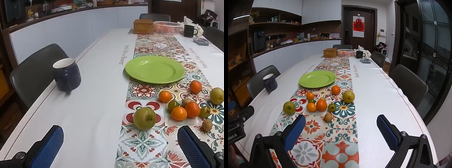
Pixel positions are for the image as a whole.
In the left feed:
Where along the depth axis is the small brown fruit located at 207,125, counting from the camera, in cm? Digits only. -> 25.3
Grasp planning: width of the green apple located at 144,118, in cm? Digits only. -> 4.9
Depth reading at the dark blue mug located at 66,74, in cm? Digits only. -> 38.1
